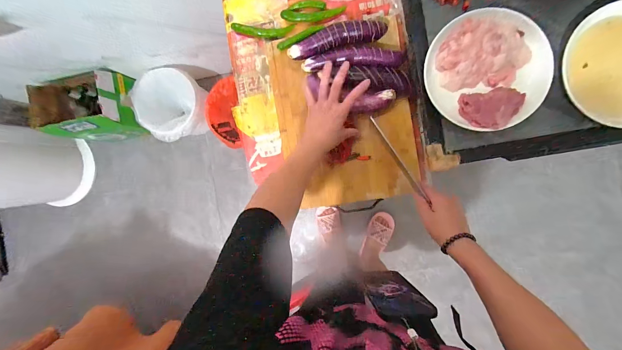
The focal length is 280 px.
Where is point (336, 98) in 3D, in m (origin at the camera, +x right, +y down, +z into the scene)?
(0.051, -0.153, 0.551)

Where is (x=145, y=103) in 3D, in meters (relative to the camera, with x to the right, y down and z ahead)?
(-0.685, -0.294, 1.147)

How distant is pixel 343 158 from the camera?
0.652 meters

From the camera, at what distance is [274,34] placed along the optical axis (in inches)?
25.31

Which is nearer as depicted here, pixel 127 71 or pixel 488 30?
pixel 488 30

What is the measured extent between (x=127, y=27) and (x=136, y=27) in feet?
0.106

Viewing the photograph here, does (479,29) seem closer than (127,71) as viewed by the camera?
Yes

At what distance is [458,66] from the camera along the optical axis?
47.3 centimetres

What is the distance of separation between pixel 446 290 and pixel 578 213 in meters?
0.646

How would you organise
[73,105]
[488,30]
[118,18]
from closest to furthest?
[488,30], [118,18], [73,105]

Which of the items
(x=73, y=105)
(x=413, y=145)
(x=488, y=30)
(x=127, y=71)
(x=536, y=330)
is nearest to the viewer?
(x=536, y=330)

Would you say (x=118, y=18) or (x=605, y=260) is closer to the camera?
(x=118, y=18)

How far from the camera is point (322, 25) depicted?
62.5 cm

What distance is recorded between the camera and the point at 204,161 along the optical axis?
1412mm

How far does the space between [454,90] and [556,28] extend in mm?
192

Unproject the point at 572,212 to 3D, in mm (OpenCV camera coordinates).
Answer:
(1131, 161, 1202)

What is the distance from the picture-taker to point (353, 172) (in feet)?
2.134

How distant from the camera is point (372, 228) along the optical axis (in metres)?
1.259

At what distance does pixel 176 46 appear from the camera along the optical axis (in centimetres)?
114.3

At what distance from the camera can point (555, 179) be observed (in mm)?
1233

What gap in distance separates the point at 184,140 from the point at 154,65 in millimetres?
367

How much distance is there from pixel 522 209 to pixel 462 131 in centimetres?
115.0

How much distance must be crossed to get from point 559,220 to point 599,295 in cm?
32.0
